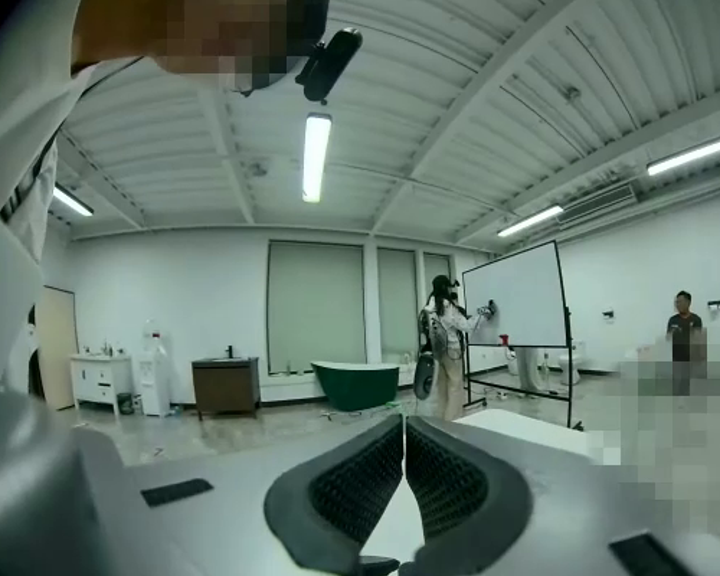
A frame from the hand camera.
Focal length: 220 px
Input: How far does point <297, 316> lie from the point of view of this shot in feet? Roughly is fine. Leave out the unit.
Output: 13
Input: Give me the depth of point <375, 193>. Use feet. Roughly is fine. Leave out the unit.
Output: 11
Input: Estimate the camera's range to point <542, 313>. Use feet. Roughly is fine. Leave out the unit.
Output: 5
